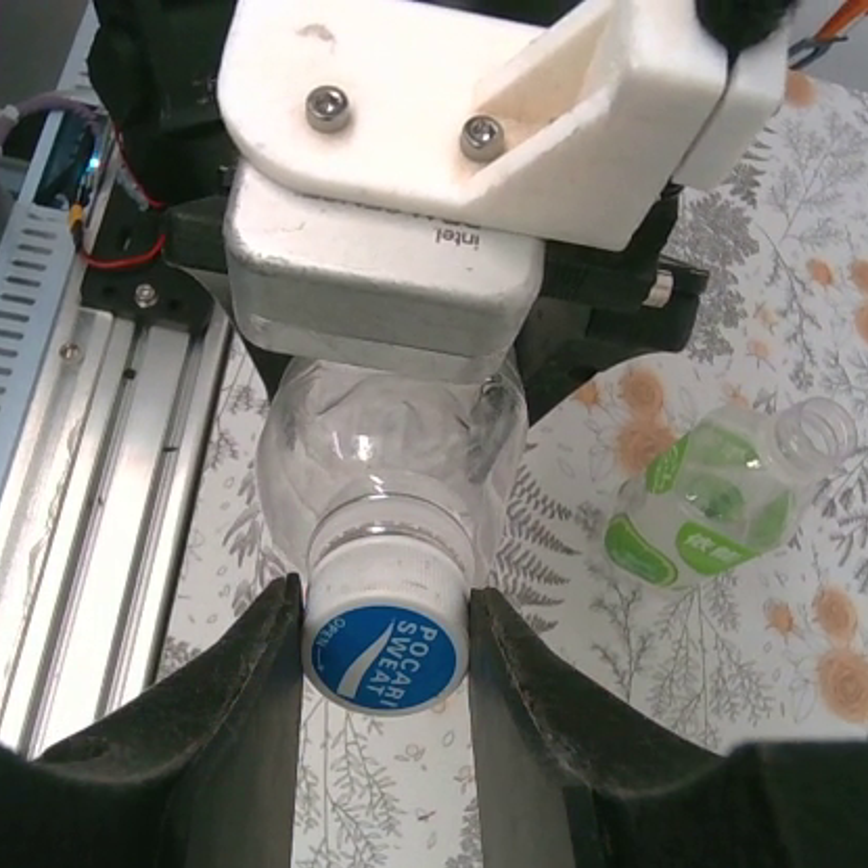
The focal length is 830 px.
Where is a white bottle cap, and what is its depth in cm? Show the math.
Position in the image: (387, 597)
Edges: (385, 536), (385, 714)
Apparent span = 714 - 536 = 178 px
Physical span: about 3.1 cm
Distance = focal length * physical span / apparent span = 830 * 3.1 / 178 = 14.5 cm
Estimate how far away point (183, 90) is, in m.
0.389
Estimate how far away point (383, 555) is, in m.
0.140
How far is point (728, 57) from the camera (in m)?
0.082
